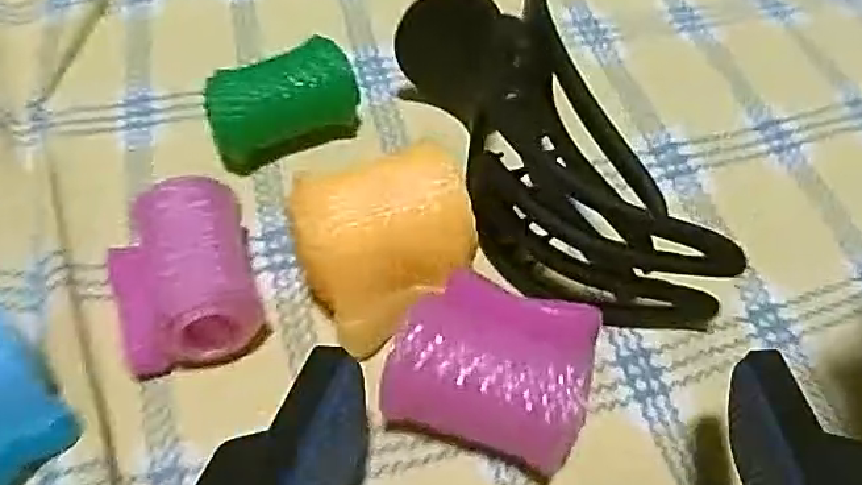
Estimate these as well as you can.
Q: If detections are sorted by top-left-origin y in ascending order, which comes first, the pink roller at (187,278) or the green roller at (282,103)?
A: the green roller
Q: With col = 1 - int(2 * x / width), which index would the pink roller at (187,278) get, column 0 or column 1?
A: column 1
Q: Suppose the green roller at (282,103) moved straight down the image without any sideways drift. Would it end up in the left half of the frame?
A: yes
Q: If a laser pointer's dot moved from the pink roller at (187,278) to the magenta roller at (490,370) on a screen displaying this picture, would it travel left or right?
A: right
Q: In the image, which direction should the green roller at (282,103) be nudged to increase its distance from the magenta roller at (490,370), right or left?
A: left
